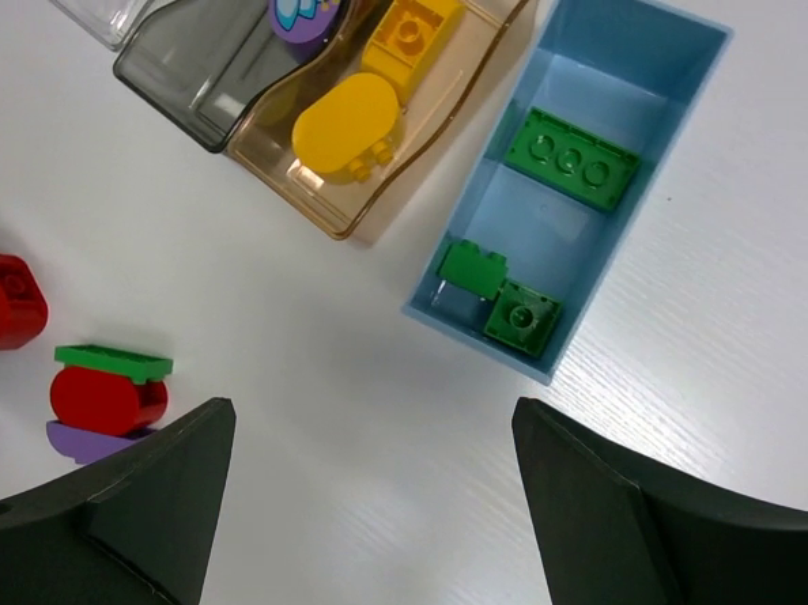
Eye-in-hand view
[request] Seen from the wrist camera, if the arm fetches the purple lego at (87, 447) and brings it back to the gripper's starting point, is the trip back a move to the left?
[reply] no
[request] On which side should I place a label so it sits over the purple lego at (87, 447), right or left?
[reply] left
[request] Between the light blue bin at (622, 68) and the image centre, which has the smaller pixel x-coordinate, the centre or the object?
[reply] the centre
